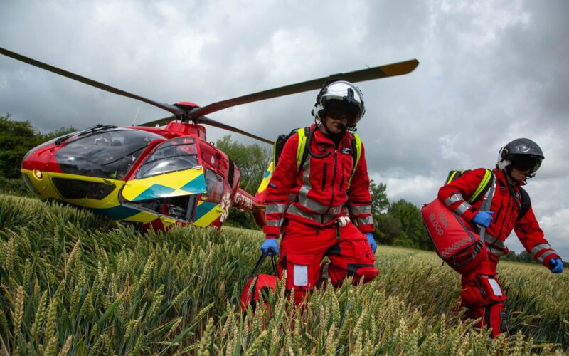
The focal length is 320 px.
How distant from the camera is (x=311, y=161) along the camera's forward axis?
2887mm

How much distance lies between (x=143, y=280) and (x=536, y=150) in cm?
401

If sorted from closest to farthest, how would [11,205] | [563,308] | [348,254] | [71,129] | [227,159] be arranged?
[348,254]
[563,308]
[11,205]
[227,159]
[71,129]

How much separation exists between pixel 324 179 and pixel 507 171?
7.61ft

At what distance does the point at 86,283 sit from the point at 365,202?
2.50m

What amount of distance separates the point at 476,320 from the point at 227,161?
5352mm

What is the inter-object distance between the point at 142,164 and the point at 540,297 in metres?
5.37

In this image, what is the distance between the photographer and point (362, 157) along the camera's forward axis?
3.22 metres

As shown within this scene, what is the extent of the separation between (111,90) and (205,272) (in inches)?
209

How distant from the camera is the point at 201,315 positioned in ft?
5.18

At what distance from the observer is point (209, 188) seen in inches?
215

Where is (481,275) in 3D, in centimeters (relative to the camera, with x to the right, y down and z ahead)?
(201, 100, 330)

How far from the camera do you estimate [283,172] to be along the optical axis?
2.97 metres

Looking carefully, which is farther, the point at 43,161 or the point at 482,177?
the point at 43,161

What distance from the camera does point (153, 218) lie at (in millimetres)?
4457

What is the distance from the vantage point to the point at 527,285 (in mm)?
4508

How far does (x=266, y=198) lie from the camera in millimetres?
2973

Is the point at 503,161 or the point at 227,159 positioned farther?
the point at 227,159

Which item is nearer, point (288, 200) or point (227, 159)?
point (288, 200)

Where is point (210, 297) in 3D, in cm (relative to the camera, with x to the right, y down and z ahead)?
(-49, 80, 216)

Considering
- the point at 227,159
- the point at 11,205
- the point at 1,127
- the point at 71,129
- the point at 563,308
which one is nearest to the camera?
the point at 563,308

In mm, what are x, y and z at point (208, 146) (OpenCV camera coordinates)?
(-1356, -566, 5793)

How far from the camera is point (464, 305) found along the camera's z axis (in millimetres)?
3410
